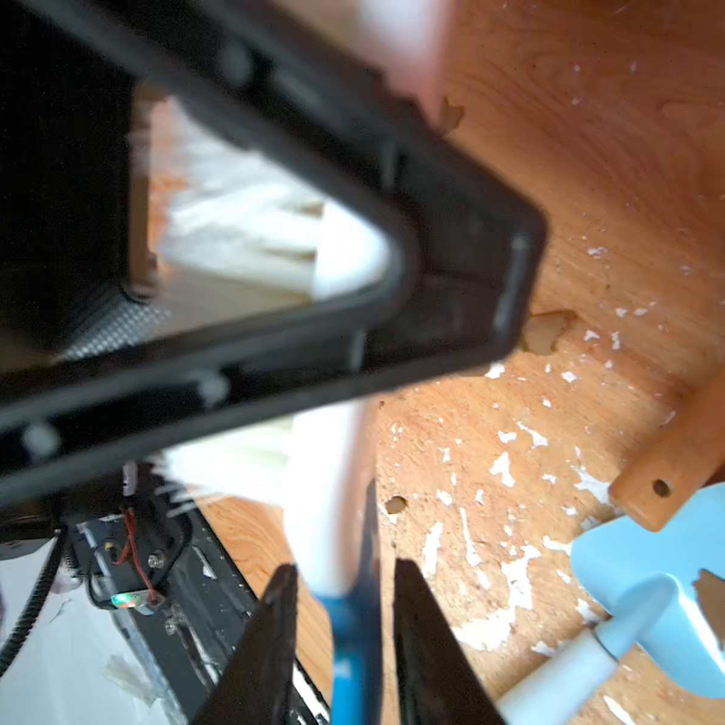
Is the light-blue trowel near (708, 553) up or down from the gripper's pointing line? The gripper should go down.
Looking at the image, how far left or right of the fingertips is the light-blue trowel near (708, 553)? I'd say 15.6 centimeters right.
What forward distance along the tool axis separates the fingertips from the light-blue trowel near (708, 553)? The light-blue trowel near (708, 553): 6.0 centimeters.
